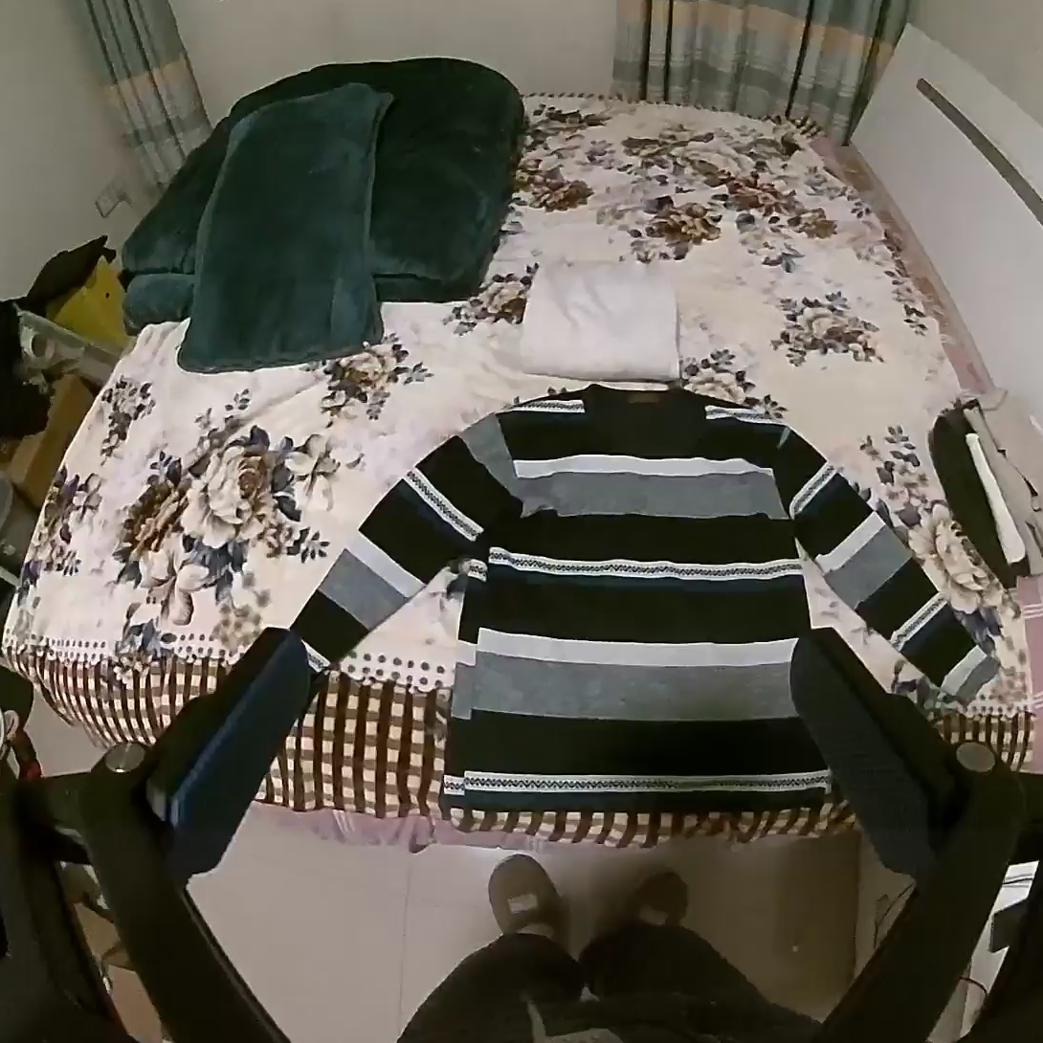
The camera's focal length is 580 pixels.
> When you look at this picture and think about how far things are from the camera, which would you say is nearer, the white garment at [1012, 546] or the dark teal garment at [284, 261]? Answer in a sentence.
Pretty sure it's the white garment.
> Determine whether the white cloth at [598, 321] is narrower than 60 centimetres. Return a boolean.
true
> what depth is the striped sweater at [630, 534] at
Tell me briefly.
Close to 75.0 centimetres.
> Guess how far the small black garment at [949, 434] is from the lens. Tell me briefly.
Roughly 78.9 centimetres.
